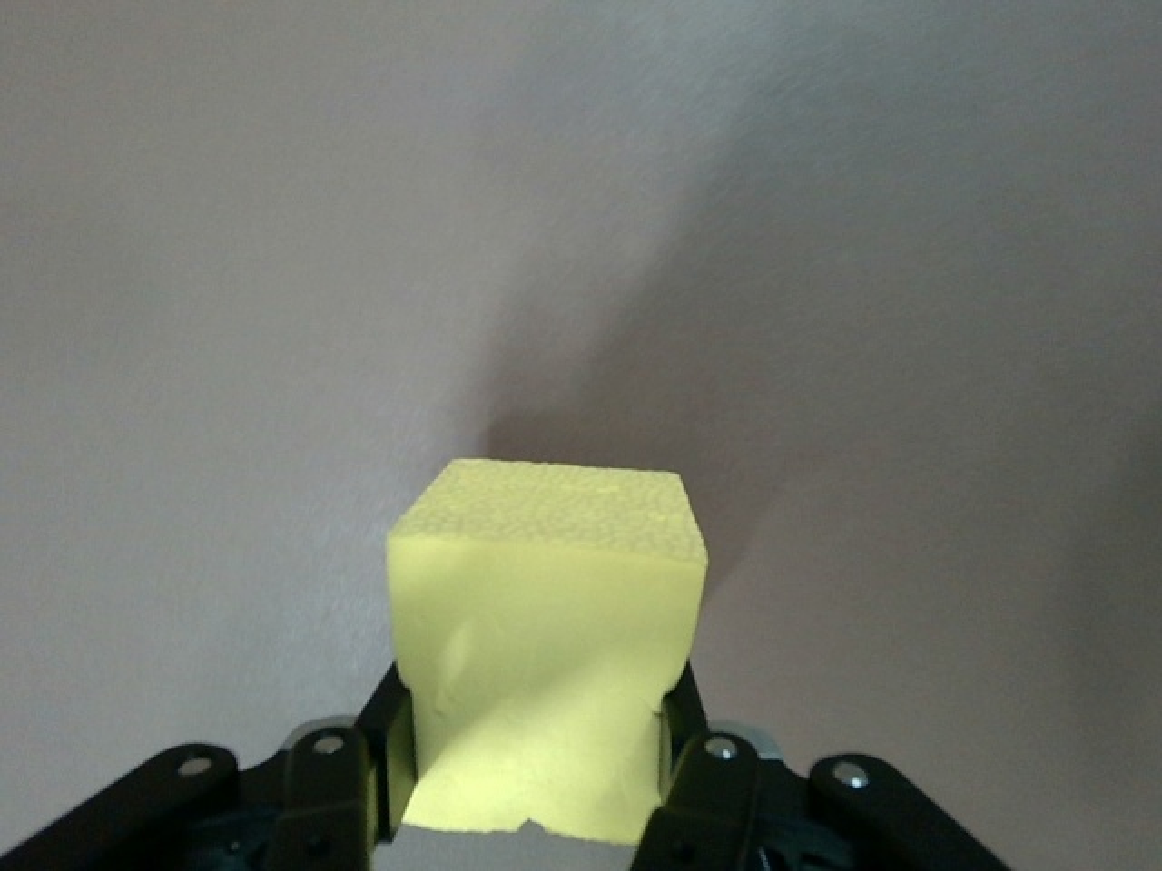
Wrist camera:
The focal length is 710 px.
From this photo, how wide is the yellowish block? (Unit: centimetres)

5.4cm

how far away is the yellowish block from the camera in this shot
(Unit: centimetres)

12.6cm

